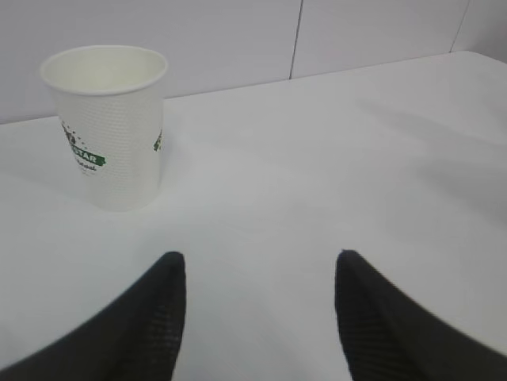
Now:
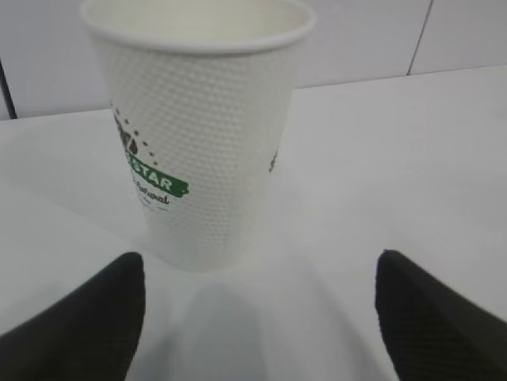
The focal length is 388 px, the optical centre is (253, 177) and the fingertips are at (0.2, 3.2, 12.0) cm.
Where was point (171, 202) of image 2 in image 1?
[97, 169]
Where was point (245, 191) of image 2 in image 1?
[139, 161]
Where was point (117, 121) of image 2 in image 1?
[63, 127]
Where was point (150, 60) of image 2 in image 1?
[76, 98]
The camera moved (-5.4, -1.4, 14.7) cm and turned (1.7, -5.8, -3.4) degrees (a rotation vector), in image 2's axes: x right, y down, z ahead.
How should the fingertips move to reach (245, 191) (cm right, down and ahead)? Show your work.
In image 1: (139, 161)
Lens distortion: small
Corrected for the turn = (139, 161) rotated by (-1.7, 5.8, 3.4) degrees = (181, 167)
Shift in x = 181 - 245 = -64 px
Pixels from centre = 181 - 253 = -72 px
Depth = (focal length * move right - pixels from centre * move ahead) / shift = (388 * (-5.4) - (-72) * 14.7) / (-64) = (-2095.2 - (-1058.4)) / (-64) = -1036.8 / (-64) = 16.2 cm
Right of the camera = (x - centre x) * depth / focal length = (245 - 253) * 16.2 / 388 = -0.3 cm
Down from the camera = (y - centre y) * depth / focal length = (191 - 177) * 16.2 / 388 = 0.6 cm
From the fingertips = (right, down, depth) - fingertips = (-0.3, 0.6, 16.2) - (0.2, 3.2, 12.0) = (-0.5, -2.6, 4.2) cm
Would the fingertips close on that exact spot? no
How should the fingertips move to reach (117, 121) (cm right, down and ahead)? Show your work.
In image 1: (63, 127)
Lens distortion: small, but the parallax is too slight for a reliable depth
Depth by eye ~ 15.1 cm
Right of the camera = (x - centre x) * depth / focal length = (117 - 253) * 15.1 / 388 = -5.3 cm
Down from the camera = (y - centre y) * depth / focal length = (121 - 177) * 15.1 / 388 = -2.2 cm
From the fingertips = (right, down, depth) - fingertips = (-5.3, -2.2, 15.1) - (0.2, 3.2, 12.0) = (-5.5, -5.4, 3.1) cm
Would the fingertips close on that exact spot? no
